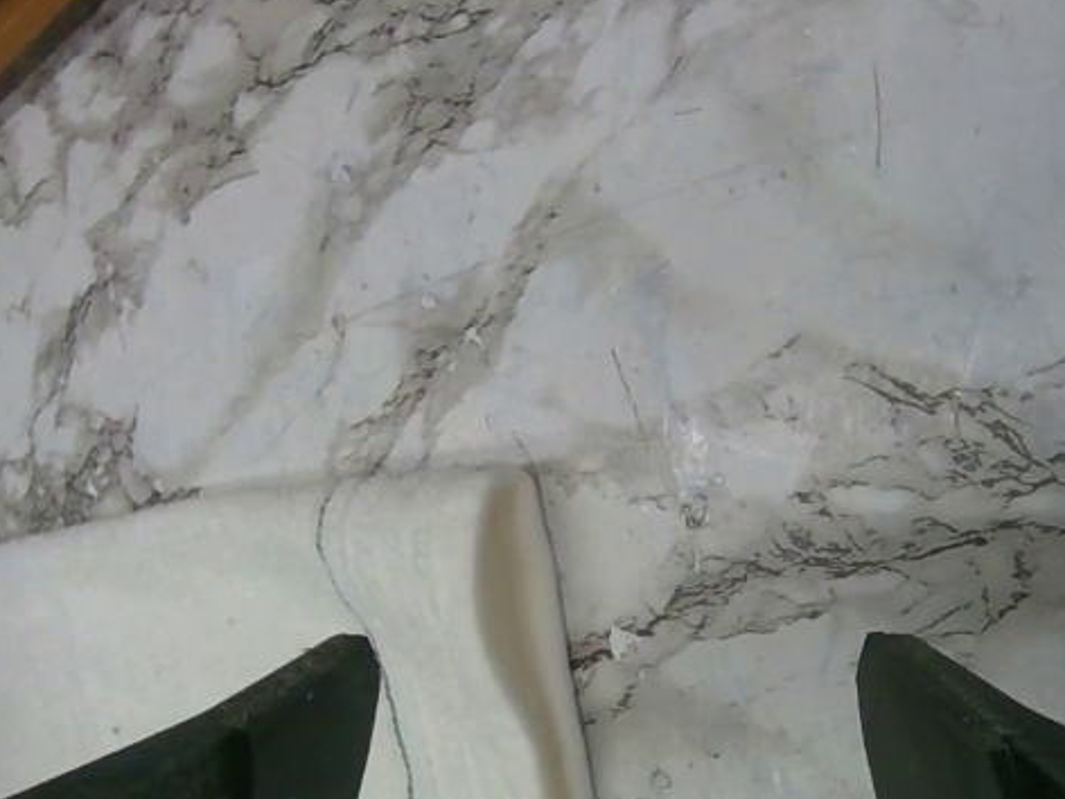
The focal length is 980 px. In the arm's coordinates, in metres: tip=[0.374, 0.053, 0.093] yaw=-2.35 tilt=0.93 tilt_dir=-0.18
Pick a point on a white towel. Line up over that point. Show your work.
White towel: pixel (14, 660)
Spot straight below the gripper: (847, 573)
Error right in the picture ~ -0.413 m
Error up in the picture ~ -0.087 m
Picture right, in the arm's axes = (cos(yaw), sin(yaw)) = (cos(-2.35), sin(-2.35)) = (-0.703, -0.711)
Picture up, in the arm's axes = (-sin(yaw), cos(yaw)) = (0.711, -0.703)
Move = error right * picture right + error up * picture up = -0.413 * (-0.703, -0.711) + (-0.087) * (0.711, -0.703) = (0.228, 0.355) m
Target = tip + move = (0.374, 0.053) + (0.228, 0.355) = (0.602, 0.408) m
Distance to move = sqrt(0.228**2 + 0.355**2) = 0.422 m
Lined up already (within 0.02 m)? 0.422 >= 0.02, so no
